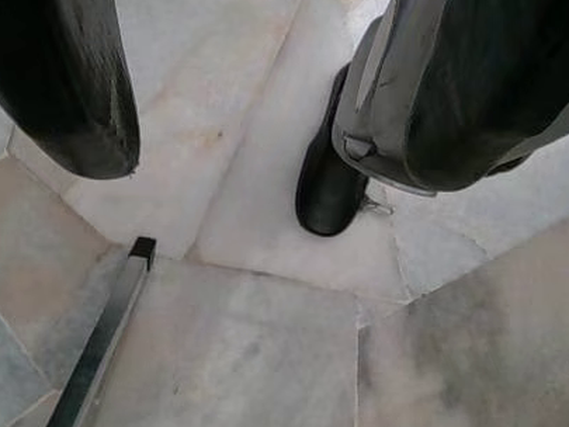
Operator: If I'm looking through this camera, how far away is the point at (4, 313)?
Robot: 60.2cm.
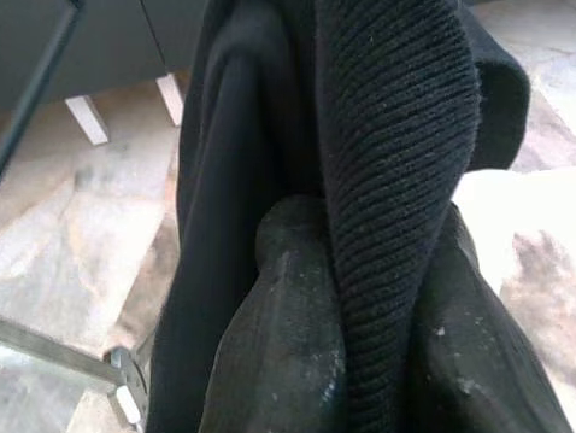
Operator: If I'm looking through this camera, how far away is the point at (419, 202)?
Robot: 5.9cm.
